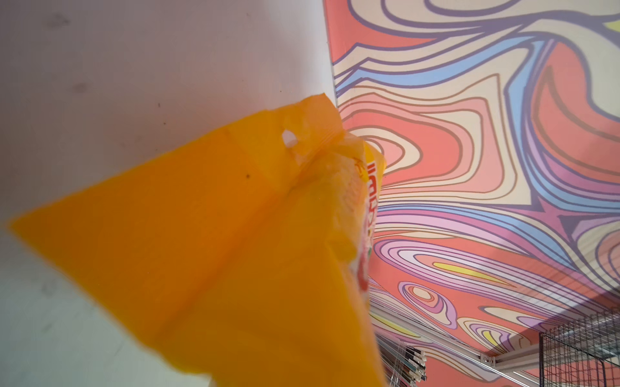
How far does the point at (520, 72) lie from the point of view of this shot, in inches? Roughly is fine.

about 8 inches

Has the point at (494, 222) got more than 7 inches of space between it and the camera? True or false?

true

From the camera, how far is the point at (233, 15), in inches? Roughly is fine.

about 5 inches

From the camera's point of view, is the point at (213, 53) more than 6.4 inches away? True or false?

false

Is it the point at (270, 359) or the point at (319, 36) that's closer to the camera?

the point at (270, 359)

The point at (270, 359) from the point at (319, 36), distance, in inches? Roughly is fine.

about 9 inches

So is the point at (564, 133) further from the camera than 20 inches, would you say? True or false?

false

What is the true 3D distance from the point at (520, 72) to the point at (564, 133), in inches? Roughly is fine.

about 3 inches

